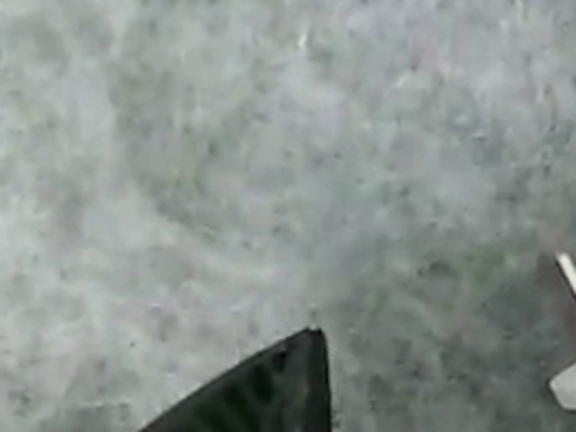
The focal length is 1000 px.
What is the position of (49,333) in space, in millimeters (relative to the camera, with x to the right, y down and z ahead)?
(-31, 15, 134)

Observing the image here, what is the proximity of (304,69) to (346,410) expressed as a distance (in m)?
0.05

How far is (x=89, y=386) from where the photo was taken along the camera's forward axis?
13.5 centimetres

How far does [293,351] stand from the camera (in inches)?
4.90

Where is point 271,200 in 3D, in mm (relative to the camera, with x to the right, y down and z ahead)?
(-2, -2, 131)

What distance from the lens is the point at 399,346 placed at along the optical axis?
13.4 centimetres

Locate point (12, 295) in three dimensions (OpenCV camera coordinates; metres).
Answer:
(-0.035, 0.010, 0.134)

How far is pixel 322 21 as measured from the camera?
128 mm

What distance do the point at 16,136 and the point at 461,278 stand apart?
0.06 metres

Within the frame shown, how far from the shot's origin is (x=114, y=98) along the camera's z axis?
13.0 centimetres

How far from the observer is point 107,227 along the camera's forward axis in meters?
0.13

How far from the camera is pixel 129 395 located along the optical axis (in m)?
0.14

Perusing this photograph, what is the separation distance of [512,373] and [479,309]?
10mm

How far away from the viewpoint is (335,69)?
12.8 cm

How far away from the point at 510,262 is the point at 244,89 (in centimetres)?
4.2

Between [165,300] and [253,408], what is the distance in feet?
0.09

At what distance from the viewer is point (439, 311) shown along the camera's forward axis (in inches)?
5.24
